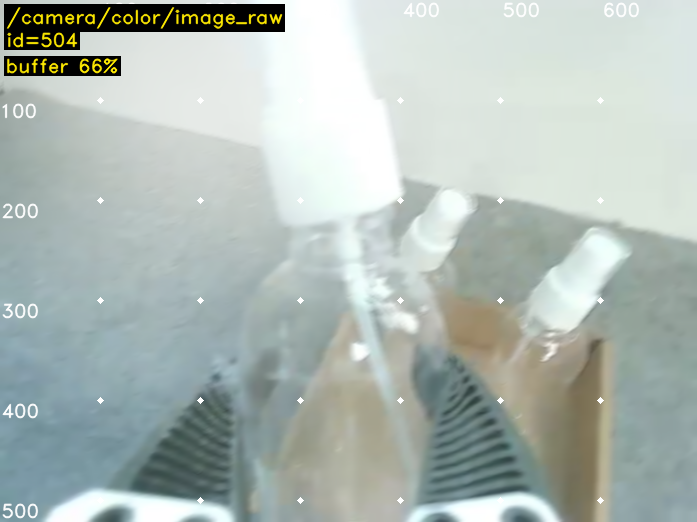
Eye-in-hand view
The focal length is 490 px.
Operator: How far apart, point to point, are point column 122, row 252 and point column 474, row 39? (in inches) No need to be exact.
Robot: 12 inches
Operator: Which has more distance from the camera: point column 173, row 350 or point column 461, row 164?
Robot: Point column 461, row 164
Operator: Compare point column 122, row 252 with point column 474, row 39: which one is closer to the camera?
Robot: Point column 474, row 39
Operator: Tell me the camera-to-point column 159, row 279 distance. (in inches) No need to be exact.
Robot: 15 inches
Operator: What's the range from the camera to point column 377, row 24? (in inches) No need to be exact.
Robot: 14 inches
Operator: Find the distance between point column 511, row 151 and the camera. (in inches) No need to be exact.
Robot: 15 inches
